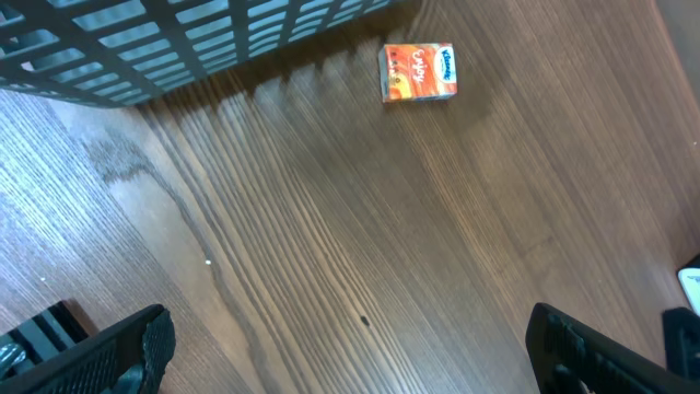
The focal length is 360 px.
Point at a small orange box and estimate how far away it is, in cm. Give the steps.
Location: (417, 65)
Edge pixels: (381, 74), (455, 70)
Size in pixels = √((455 - 381)² + (74 - 70)²) = 74 px
Real size ≈ 7.6 cm
Depth = focal length · real size / size in pixels = 360 · 7.6 / 74 = 37.0 cm
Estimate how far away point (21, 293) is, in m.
0.299
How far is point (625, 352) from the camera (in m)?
0.067
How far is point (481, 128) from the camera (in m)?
0.394
